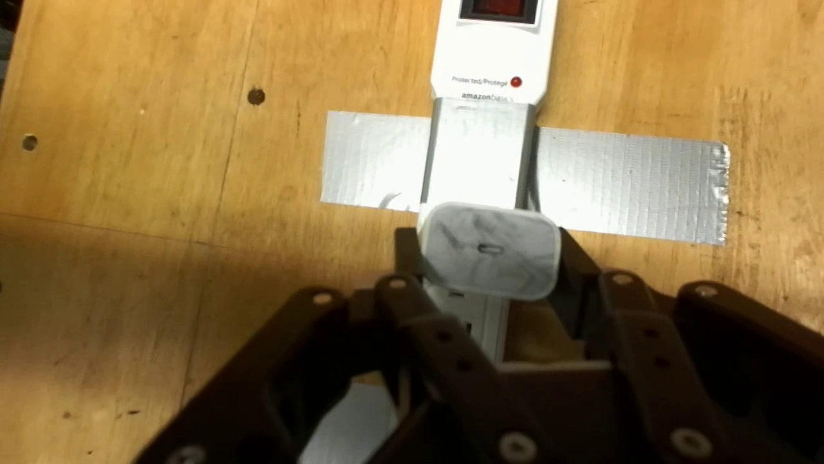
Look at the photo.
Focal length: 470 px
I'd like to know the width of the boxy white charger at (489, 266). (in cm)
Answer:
about 2.8 centimeters
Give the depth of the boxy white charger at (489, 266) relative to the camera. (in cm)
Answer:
about 15.2 centimeters
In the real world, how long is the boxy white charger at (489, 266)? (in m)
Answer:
about 0.045 meters
